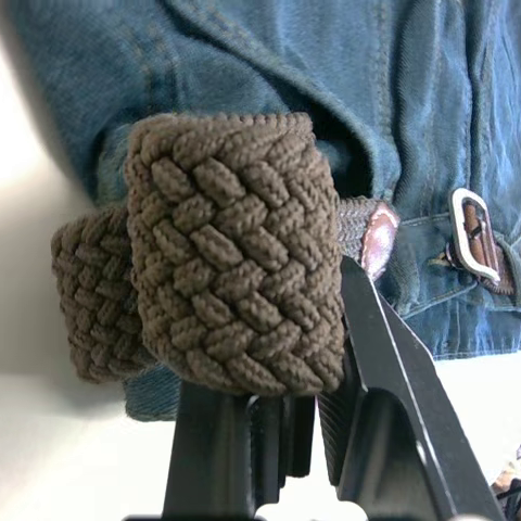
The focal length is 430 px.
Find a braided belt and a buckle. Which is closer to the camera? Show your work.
Braided belt: at (210, 279), depth ≈ 5.7 cm
Buckle: at (470, 228), depth ≈ 22.7 cm
Compare the depths: 5.7 < 22.7
Closer: braided belt
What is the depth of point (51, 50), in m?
0.102
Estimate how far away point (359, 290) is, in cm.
7.5
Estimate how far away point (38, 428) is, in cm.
11.4
